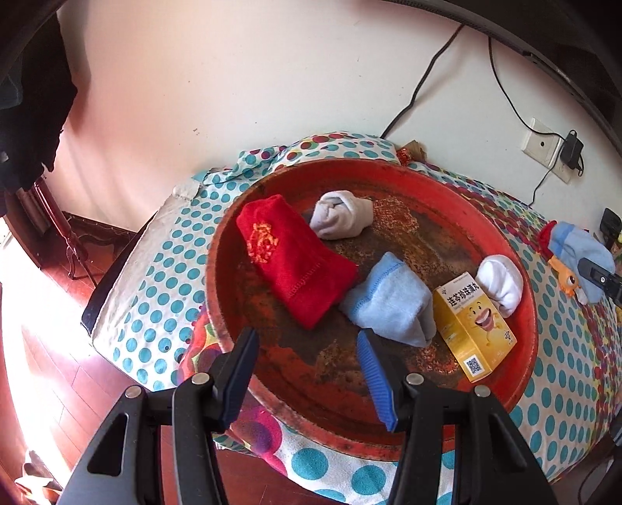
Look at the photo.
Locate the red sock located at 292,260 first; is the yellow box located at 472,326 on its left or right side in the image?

right

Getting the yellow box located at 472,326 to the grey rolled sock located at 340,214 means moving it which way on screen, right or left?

left

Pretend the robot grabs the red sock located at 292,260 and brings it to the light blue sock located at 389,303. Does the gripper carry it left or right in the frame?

right

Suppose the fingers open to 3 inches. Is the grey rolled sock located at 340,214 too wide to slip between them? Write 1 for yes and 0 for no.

0

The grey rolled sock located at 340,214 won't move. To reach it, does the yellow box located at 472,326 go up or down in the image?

up

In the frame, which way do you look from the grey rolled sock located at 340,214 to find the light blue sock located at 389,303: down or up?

down

